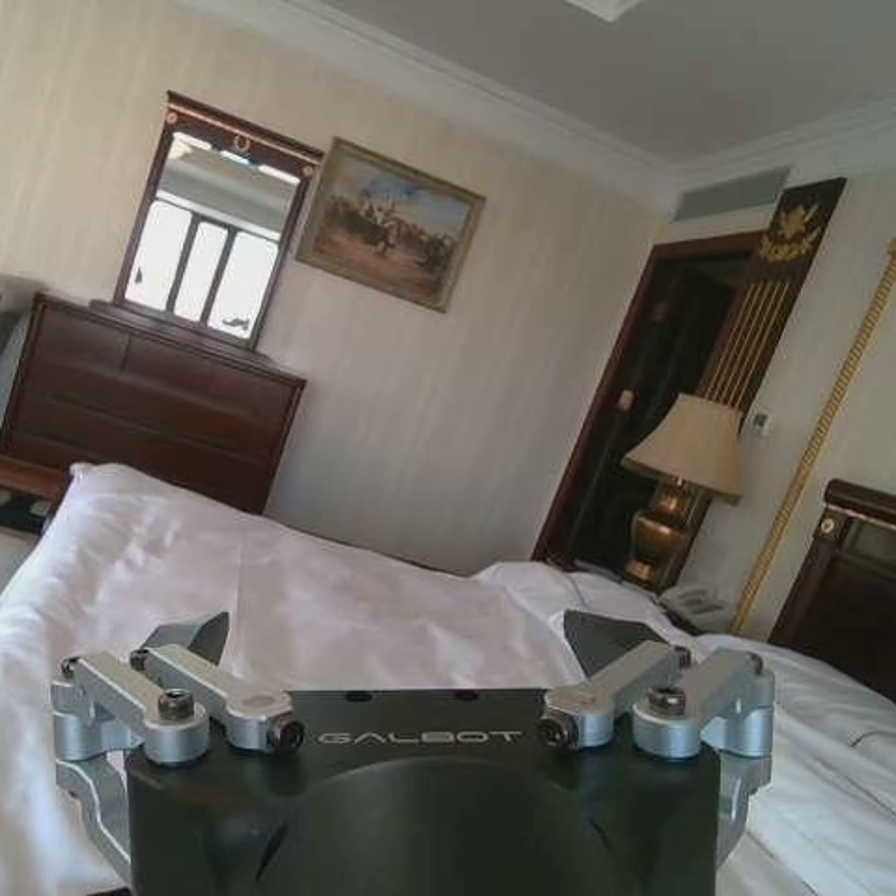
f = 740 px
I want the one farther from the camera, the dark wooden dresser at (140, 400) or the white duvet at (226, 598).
The dark wooden dresser.
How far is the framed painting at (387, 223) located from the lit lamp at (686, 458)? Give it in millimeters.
1848 millimeters.
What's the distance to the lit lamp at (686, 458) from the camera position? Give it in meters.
2.588 meters.
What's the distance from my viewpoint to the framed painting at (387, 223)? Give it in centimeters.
361.3 centimeters.
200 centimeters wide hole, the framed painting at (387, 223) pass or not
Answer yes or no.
Yes.
